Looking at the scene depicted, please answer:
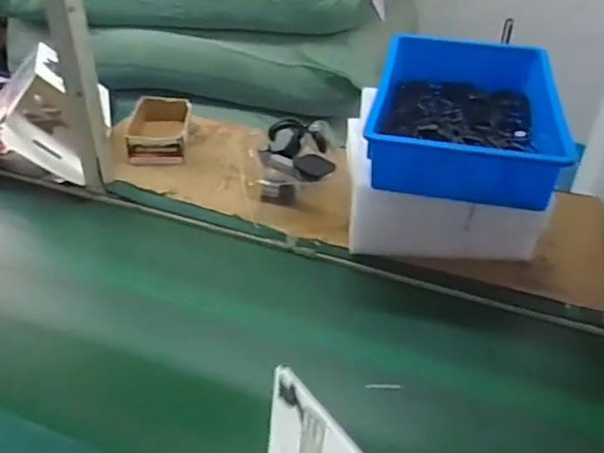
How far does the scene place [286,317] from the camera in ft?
3.06

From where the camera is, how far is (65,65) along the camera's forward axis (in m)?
0.91

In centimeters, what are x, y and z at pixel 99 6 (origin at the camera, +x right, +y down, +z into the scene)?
(-64.7, -70.5, 192.3)

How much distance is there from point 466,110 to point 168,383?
0.66m

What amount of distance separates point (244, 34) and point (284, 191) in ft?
3.58

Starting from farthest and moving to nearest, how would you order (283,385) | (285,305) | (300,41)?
1. (300,41)
2. (285,305)
3. (283,385)

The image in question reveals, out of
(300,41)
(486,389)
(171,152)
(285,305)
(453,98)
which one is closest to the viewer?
(486,389)

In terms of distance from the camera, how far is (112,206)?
107.5 centimetres

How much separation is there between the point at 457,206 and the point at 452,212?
0.01 m

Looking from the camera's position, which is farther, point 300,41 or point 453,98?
point 300,41

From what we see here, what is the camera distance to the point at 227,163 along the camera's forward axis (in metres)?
1.15

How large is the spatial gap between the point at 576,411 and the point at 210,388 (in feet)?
1.51

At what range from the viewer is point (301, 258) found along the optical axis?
935 mm

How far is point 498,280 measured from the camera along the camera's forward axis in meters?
0.96

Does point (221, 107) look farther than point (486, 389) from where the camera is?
Yes

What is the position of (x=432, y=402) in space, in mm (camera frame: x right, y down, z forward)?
(186, 252, 837)

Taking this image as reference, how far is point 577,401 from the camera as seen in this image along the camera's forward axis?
71.9 centimetres

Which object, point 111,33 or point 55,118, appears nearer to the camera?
point 55,118

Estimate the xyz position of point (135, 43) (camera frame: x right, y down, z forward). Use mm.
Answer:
(-536, -592, 1929)

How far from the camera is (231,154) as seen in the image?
1184mm

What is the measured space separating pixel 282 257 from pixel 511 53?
1.769 feet

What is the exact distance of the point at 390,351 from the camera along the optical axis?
2.854 ft

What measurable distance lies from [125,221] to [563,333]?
0.75 m
